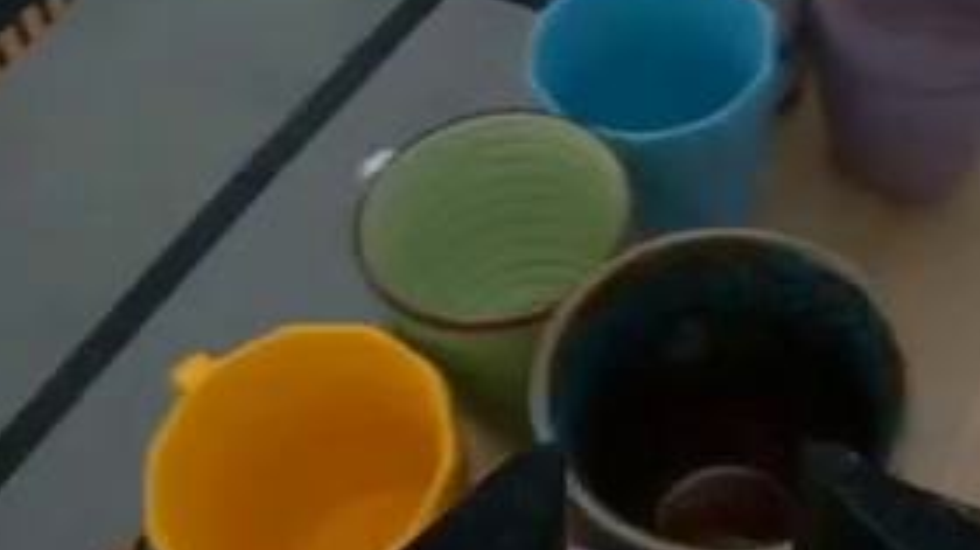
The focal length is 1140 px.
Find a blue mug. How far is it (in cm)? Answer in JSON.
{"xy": [652, 33], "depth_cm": 41.9}
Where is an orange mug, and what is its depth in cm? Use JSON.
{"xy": [302, 460], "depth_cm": 35.7}
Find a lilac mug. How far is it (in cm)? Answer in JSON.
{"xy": [932, 22], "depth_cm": 41.2}
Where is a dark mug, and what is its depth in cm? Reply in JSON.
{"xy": [715, 362], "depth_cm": 35.4}
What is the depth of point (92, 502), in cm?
157.4
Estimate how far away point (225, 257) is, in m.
1.804
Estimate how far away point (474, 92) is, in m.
1.956
